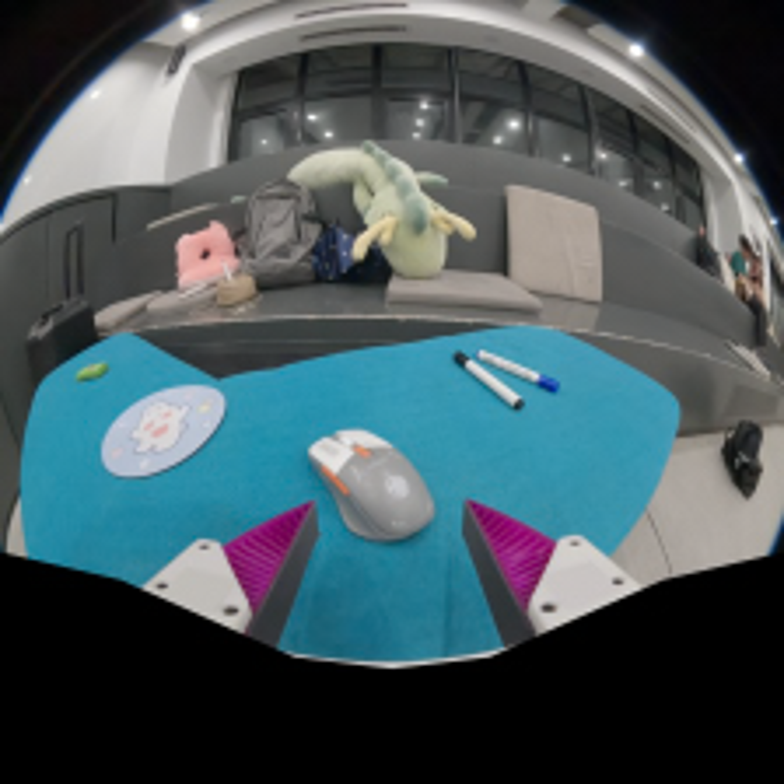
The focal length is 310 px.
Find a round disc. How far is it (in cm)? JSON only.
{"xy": [162, 432], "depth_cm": 29.1}
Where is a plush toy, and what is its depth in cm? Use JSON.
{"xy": [379, 204], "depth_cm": 86.5}
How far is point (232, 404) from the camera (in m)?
0.359
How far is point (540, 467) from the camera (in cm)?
27.2
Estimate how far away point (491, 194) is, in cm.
104.1
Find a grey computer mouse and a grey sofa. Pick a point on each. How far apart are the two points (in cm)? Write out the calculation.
Grey computer mouse: at (369, 481), depth ≈ 21.6 cm
Grey sofa: at (526, 246), depth ≈ 106.0 cm
Offset across the image ≈ 86.1 cm
Depth offset = 106.0 − 21.6 = 84.4 cm
Distance = √(offset across the image² + depth offset²) = √(86.1² + 84.4²) = 120.6 cm
